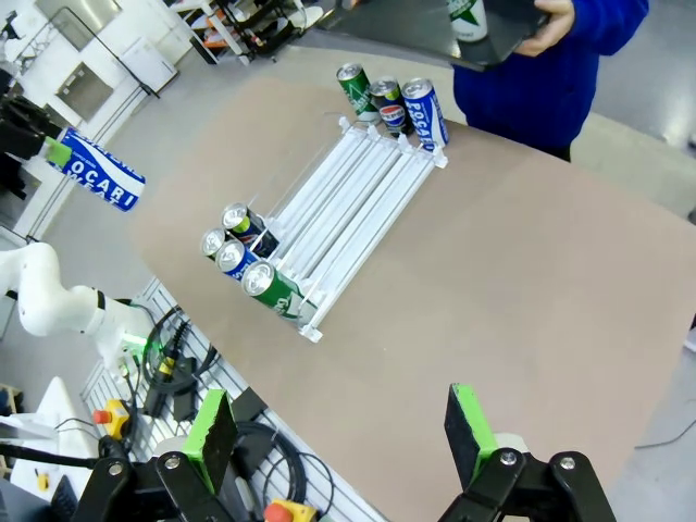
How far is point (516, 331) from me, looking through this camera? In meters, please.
0.498

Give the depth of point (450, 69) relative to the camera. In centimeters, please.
200.9

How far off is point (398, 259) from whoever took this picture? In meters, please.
0.612

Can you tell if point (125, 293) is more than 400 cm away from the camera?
No

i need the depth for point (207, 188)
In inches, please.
35.0

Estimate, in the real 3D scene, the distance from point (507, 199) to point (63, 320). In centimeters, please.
90.8

